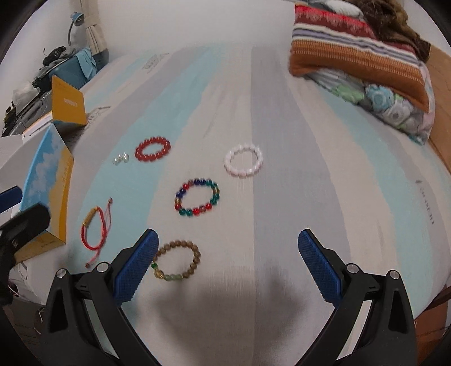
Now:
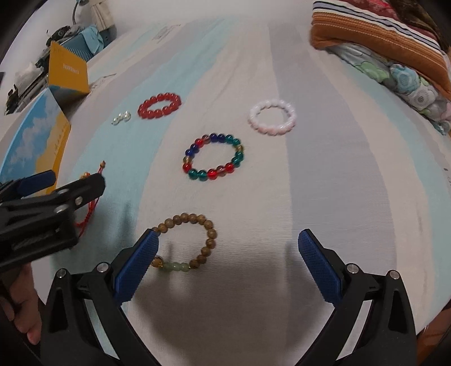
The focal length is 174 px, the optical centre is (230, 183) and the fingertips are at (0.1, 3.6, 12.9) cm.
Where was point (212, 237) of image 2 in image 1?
[198, 256]
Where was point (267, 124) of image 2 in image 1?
[238, 168]
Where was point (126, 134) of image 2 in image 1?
[127, 174]
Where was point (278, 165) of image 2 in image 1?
[245, 203]
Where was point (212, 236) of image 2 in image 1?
[197, 256]
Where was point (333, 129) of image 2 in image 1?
[296, 166]
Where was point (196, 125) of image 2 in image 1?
[183, 169]
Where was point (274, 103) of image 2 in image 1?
[246, 147]
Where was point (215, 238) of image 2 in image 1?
[199, 257]
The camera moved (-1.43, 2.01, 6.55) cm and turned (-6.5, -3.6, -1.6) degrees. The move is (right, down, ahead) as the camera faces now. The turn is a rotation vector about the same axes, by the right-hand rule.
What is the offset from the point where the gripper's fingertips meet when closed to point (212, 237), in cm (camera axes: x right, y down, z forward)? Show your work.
In image 1: (198, 256)
Lens distortion: small
Corrected for the turn = (198, 256) rotated by (6.5, 3.6, 1.6) degrees = (209, 232)
Shift in y = 232 - 237 = -5 px, too small to triangulate
Estimated depth ≈ 14.3 cm
Right of the camera ≈ -1.5 cm
Down from the camera ≈ 4.6 cm
From the fingertips = (right, down, depth) - fingertips = (-1.5, 4.6, 14.3) - (0.1, 3.6, 12.9) = (-1.6, 1.0, 1.4) cm
Would closing now pinch that exact spot? maybe
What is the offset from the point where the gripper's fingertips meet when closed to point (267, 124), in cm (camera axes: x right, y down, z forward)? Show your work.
In image 1: (238, 168)
Lens distortion: too large to triangulate
Estimated depth ≈ 21.0 cm
Right of the camera ≈ 4.7 cm
Down from the camera ≈ -7.7 cm
From the fingertips = (right, down, depth) - fingertips = (4.7, -7.7, 21.0) - (0.1, 3.6, 12.9) = (4.6, -11.3, 8.1) cm
Would closing now pinch that exact spot? no
